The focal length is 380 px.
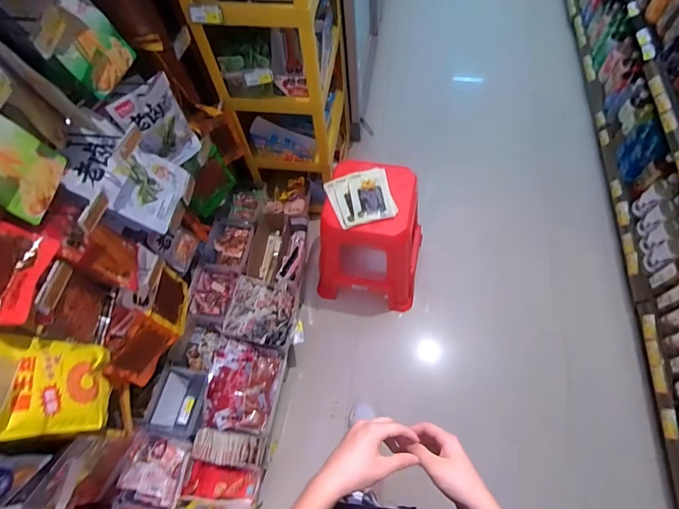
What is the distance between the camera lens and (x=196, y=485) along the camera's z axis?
1.141 m

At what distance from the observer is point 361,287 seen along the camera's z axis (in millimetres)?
1496

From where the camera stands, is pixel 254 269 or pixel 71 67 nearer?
pixel 71 67

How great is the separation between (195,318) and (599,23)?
99.07 inches

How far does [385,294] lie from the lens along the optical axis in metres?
1.590

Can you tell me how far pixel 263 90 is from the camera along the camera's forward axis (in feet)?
4.297

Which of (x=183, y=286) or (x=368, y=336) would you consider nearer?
(x=183, y=286)

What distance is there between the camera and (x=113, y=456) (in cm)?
102.3

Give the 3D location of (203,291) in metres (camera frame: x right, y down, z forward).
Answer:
(-0.506, 0.141, 1.442)

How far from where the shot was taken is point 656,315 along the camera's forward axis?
1.383m

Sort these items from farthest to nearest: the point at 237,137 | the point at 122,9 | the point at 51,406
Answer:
the point at 237,137, the point at 122,9, the point at 51,406

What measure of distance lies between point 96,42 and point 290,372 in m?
1.206

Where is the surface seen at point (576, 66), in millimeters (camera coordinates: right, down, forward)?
(1360, -1075, 2174)

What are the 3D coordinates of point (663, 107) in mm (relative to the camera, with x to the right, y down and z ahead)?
(1215, -550, 1410)

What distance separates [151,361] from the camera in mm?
1134

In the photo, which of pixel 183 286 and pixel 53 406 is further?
pixel 183 286

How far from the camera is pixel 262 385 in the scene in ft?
4.216

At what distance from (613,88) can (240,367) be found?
210.4 cm

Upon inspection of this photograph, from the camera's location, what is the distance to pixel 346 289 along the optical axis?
1593 mm

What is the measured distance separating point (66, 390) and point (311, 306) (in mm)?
978

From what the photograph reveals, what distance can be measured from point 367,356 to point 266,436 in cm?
60.5

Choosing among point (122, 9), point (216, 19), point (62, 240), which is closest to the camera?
point (62, 240)

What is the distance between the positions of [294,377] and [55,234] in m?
0.986
